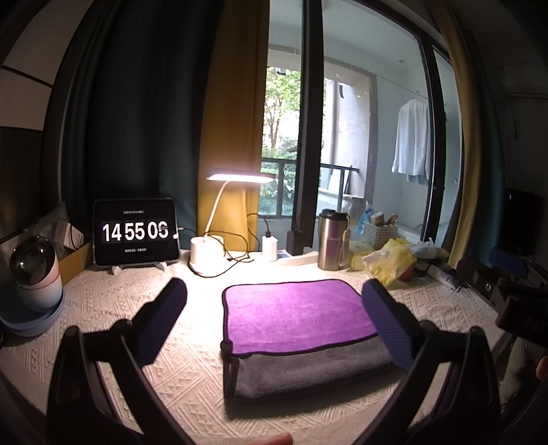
Question: The steel tumbler — how wide is it in reality?
Answer: Roughly 82 millimetres.

Question: Can you tell how far the cream knitted tablecloth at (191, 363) is from the camera?
Answer: Roughly 230 millimetres.

Question: Find the real distance, not the image one, between the cream knitted tablecloth and the steel tumbler at (332, 241).
Answer: Roughly 440 millimetres.

Question: How much distance separates the camera from the steel tumbler?
Answer: Roughly 542 millimetres.

